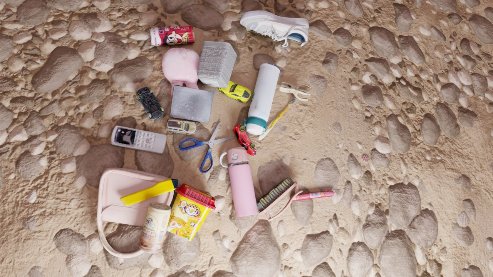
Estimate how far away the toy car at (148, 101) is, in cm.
103.5
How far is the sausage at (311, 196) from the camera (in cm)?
108.8
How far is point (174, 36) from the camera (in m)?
1.06
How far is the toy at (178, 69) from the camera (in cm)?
106.7
